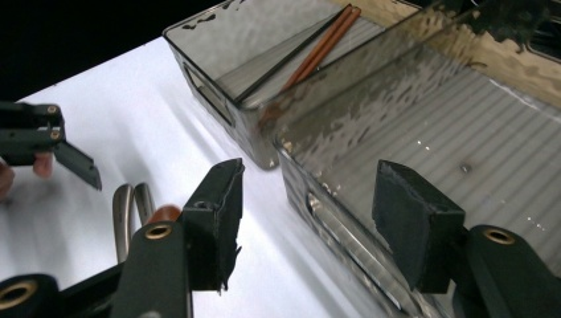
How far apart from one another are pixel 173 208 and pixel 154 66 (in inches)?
9.59

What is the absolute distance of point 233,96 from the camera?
32.1cm

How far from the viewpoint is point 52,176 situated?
0.29 metres

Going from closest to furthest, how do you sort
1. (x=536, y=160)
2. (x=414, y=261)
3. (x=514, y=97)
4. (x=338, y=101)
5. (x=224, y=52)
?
(x=414, y=261) < (x=338, y=101) < (x=536, y=160) < (x=514, y=97) < (x=224, y=52)

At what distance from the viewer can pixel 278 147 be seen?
173 millimetres

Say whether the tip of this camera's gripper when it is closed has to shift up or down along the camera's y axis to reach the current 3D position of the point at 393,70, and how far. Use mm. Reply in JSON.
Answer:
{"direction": "up", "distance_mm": 76}

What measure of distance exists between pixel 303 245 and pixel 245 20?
25.0 centimetres

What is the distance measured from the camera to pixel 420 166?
237mm

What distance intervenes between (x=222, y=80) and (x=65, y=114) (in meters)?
0.19

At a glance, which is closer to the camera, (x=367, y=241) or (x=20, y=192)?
(x=367, y=241)

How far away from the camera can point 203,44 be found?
1.005 ft

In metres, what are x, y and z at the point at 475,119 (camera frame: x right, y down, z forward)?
(0.177, -0.036, 0.258)

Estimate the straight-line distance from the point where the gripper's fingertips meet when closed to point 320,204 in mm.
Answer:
67

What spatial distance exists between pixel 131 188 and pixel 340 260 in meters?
0.19

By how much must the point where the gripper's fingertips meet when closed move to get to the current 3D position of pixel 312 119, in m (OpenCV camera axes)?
(0.013, -0.035, 0.081)

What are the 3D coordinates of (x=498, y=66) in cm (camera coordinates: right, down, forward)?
(21.6, -9.2, 28.2)

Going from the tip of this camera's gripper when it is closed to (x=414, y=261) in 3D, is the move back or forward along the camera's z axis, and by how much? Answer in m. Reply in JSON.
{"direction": "back", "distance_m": 0.035}

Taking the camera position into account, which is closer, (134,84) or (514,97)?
(514,97)

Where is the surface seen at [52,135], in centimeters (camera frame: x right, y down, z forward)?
(-16.9, -1.8, 21.2)

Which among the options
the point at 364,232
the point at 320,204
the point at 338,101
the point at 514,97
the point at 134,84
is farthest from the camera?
the point at 134,84

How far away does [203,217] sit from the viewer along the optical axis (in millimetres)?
69

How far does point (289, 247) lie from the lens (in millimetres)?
213

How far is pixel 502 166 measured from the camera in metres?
0.23

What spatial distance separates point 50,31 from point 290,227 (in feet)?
1.44

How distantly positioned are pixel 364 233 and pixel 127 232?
194 mm

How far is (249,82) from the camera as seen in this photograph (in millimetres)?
329

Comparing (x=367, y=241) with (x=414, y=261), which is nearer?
(x=414, y=261)
